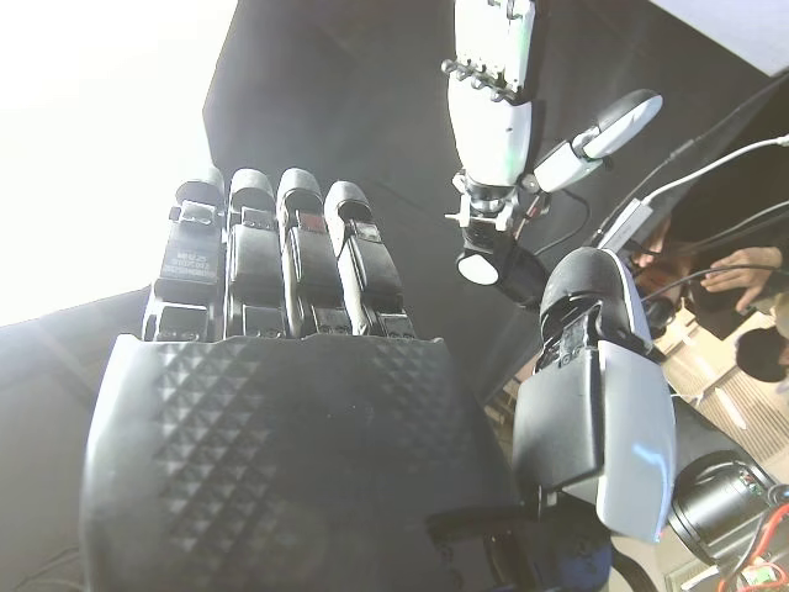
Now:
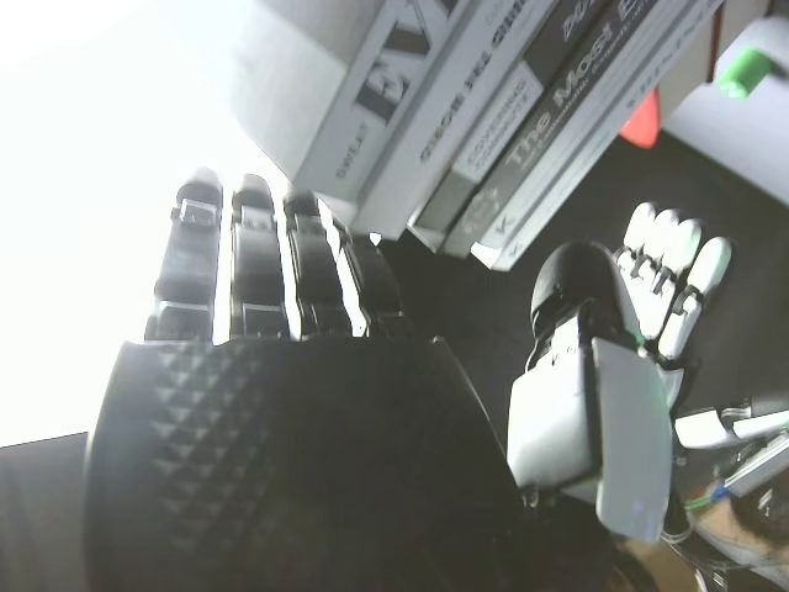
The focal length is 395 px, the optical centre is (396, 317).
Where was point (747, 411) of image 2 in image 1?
[592, 132]
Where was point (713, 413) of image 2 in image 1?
[564, 146]
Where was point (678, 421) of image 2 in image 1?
[538, 169]
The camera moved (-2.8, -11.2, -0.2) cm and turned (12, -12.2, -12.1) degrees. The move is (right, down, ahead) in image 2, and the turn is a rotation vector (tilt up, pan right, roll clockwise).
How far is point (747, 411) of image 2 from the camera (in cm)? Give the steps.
Match in image 1: (592, 132)
Lens distortion: too large to triangulate
Depth ≈ 27.8 cm
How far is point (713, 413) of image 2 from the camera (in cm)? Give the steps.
Match in image 1: (564, 146)
Lens distortion: too large to triangulate
Depth ≈ 29.6 cm
